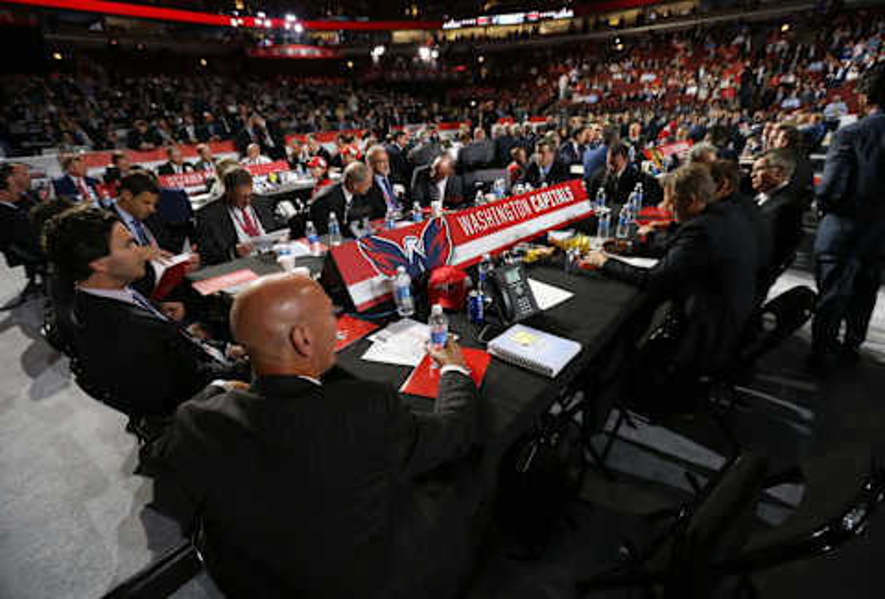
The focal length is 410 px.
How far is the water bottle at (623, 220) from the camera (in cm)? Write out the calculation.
Endpoints: (626, 205), (621, 238)
Real span: about 29.2 cm
Span in the image = sqrt((626 - 621)^2 + (238 - 205)^2) = 33 px
Distance = focal length * real span / span in the image = 410 * 29.2 / 33 = 362.8 cm
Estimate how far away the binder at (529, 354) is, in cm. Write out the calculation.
Endpoints: (494, 337), (570, 362)
Real span: about 34.8 cm
Span in the image = sqrt((570 - 494)^2 + (362 - 337)^2) = 80 px
Distance = focal length * real span / span in the image = 410 * 34.8 / 80 = 178.3 cm
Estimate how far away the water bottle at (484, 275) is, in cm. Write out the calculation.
Endpoints: (487, 255), (482, 293)
Real span: about 21.5 cm
Span in the image = sqrt((487 - 482)^2 + (293 - 255)^2) = 38 px
Distance = focal length * real span / span in the image = 410 * 21.5 / 38 = 232.0 cm
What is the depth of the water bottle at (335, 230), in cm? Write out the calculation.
Endpoints: (331, 212), (336, 245)
Real span: about 28.1 cm
Span in the image = sqrt((336 - 331)^2 + (245 - 212)^2) = 33 px
Distance = focal length * real span / span in the image = 410 * 28.1 / 33 = 349.1 cm
